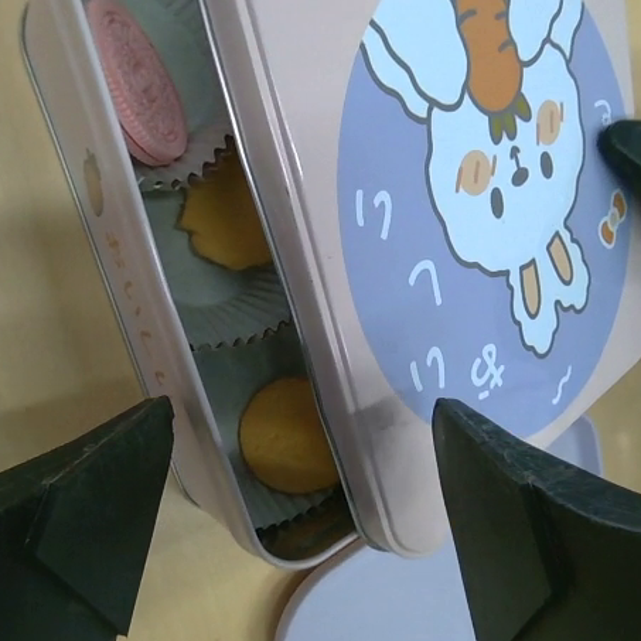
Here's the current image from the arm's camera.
[request] If the lid at (456, 237) had to go to where the paper cup at (227, 307) is, what would the move be in the camera's left/right, up/down and forward/back directions? [mm]
[reply] 71 left, then 20 down, then 18 forward
[request] Moving the lid at (456, 237) toward the pink cookie at (145, 98): is that a move to the left or to the right in this view?
[reply] left
[request] Which way in the image, up or down, should the robot move the pink cookie at (145, 98) to put it at the paper cup at (227, 307)?
[reply] down
